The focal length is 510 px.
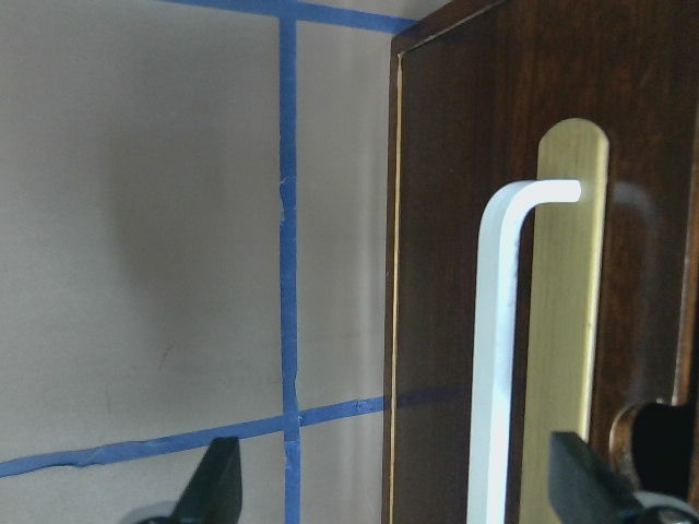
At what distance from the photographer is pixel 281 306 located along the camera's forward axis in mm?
304

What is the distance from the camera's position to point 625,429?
16.2 centimetres

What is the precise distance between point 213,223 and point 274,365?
0.304 feet

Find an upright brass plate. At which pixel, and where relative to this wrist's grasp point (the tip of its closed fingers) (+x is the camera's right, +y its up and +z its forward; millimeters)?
(568, 328), offset (62, 35, 15)

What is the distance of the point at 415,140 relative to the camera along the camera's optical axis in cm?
28.7

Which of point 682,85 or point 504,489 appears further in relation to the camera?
point 504,489

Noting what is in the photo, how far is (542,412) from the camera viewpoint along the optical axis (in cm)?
18.6

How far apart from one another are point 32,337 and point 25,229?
0.179ft

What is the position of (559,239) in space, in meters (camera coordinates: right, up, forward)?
(0.072, 0.009, 0.177)

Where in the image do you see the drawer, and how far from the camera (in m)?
(437, 273), 0.269 m

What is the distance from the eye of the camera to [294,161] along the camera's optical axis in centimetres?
29.6

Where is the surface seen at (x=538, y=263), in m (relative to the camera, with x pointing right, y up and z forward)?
(0.068, 0.000, 0.186)

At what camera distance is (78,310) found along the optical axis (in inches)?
10.30

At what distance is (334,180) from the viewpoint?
307 millimetres

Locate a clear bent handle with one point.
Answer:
[497, 349]

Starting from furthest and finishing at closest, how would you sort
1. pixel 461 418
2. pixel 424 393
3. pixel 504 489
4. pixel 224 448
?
1. pixel 424 393
2. pixel 461 418
3. pixel 504 489
4. pixel 224 448

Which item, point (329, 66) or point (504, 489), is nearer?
point (504, 489)

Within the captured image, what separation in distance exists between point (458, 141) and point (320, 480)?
228 mm

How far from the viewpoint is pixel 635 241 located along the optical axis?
15.5cm

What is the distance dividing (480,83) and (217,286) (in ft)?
0.571
